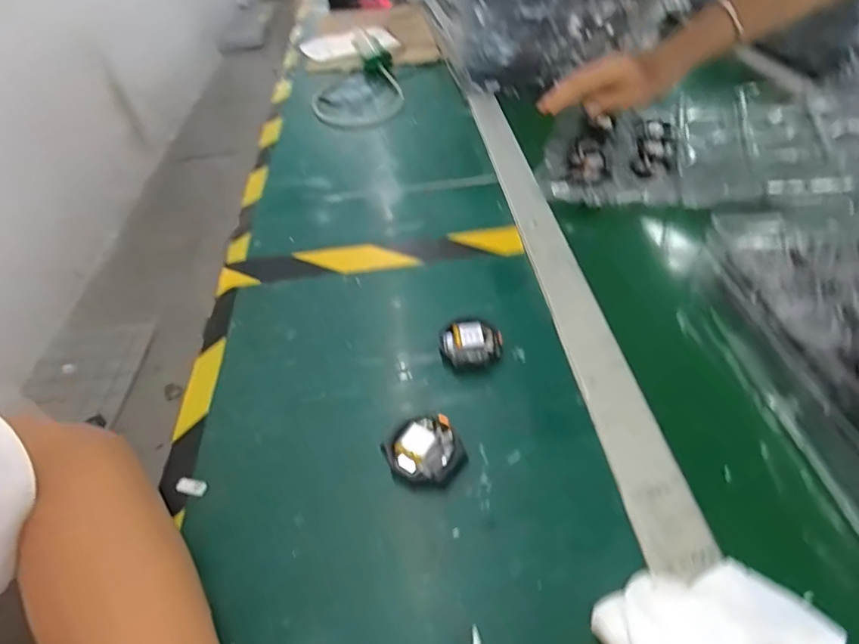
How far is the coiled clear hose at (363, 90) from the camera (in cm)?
80.5
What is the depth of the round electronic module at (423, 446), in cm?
34.4
